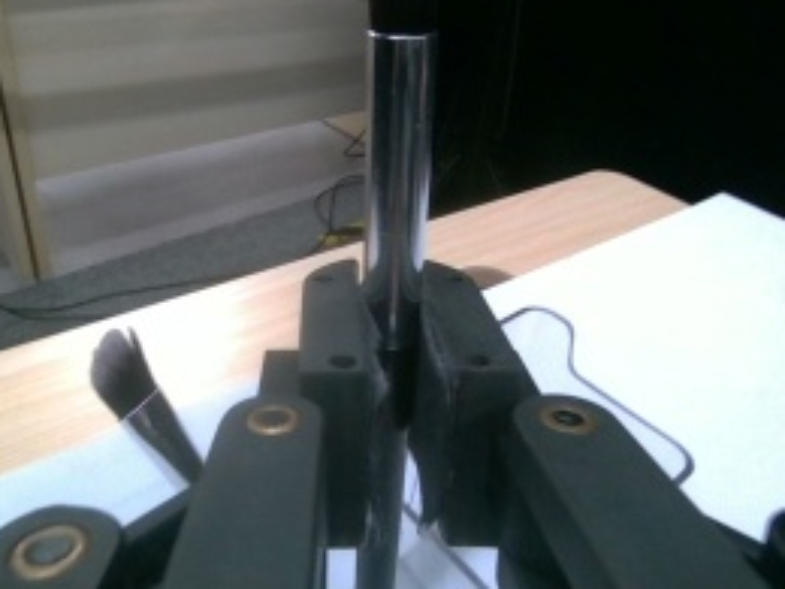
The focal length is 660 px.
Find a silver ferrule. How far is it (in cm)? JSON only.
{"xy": [403, 55], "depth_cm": 8.0}
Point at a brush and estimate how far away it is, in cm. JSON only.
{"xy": [131, 394], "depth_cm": 11.8}
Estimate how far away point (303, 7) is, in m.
1.494
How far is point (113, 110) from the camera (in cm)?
134.6
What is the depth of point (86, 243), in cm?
156.9
